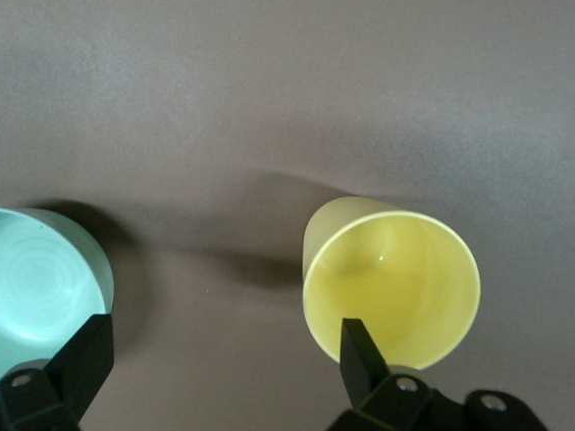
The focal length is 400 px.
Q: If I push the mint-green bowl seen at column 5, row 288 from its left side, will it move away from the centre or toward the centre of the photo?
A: toward the centre
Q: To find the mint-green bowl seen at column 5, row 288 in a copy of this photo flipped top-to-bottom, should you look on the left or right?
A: left
